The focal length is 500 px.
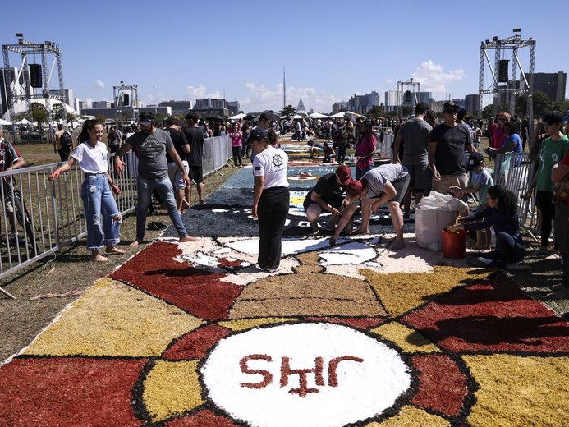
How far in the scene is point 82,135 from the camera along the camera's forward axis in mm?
6564

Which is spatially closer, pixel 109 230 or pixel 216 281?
pixel 216 281

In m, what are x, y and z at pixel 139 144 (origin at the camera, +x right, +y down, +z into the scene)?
(-2.09, -0.99, 7.20)

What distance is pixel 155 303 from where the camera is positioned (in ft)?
16.4

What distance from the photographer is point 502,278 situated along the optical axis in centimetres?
566

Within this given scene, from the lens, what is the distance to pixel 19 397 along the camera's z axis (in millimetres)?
3273

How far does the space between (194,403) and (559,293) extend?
3.87m

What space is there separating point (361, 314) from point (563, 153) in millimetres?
3323

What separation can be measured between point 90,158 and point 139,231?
1.52 meters

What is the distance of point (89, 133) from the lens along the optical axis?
649cm

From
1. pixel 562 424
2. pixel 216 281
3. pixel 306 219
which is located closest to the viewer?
pixel 562 424

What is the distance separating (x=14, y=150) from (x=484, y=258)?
6615 millimetres

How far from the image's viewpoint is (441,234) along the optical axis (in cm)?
690

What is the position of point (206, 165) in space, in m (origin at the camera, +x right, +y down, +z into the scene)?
(-2.61, -1.61, 16.72)

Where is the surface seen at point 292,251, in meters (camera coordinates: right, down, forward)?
(0.12, 0.54, 7.02)

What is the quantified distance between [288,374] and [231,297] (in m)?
1.74

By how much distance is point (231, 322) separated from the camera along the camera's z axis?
4.51 metres

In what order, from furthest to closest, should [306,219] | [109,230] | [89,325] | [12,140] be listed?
[12,140] → [306,219] → [109,230] → [89,325]

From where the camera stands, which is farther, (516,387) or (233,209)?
(233,209)

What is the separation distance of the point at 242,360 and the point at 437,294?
240cm

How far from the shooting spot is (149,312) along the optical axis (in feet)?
15.6

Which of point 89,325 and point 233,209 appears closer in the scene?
point 89,325

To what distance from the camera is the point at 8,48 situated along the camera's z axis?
36.3m
